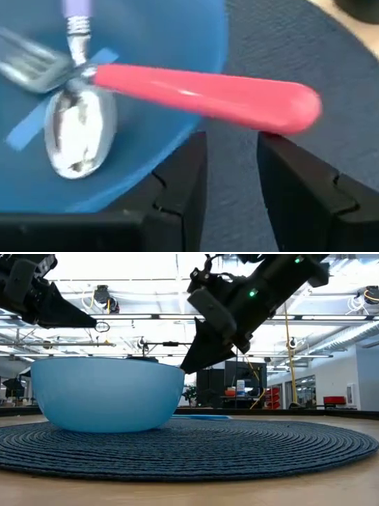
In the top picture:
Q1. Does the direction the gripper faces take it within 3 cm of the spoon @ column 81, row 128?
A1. No.

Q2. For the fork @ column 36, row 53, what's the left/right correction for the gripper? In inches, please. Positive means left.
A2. 4.0

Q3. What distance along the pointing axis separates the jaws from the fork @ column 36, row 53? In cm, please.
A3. 8.6

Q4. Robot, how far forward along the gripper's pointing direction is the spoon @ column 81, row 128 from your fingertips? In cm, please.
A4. 4.7

